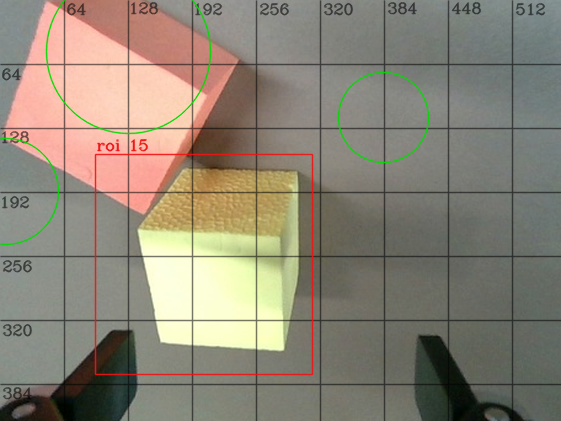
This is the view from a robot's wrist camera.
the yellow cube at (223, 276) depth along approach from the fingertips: 4.2 centimeters.
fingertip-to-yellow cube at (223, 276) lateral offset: Left by 2.6 centimeters.
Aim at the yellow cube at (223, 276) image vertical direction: Up.
